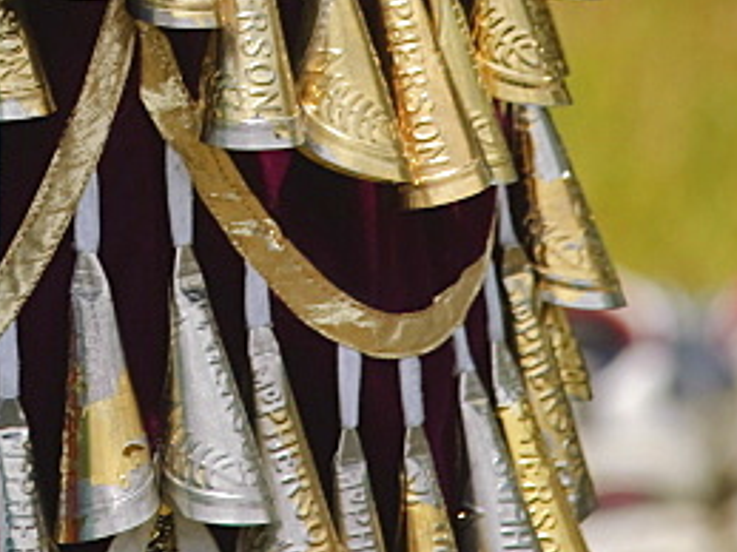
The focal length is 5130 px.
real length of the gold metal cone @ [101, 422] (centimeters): 6.0
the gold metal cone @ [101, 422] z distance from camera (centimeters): 104.4
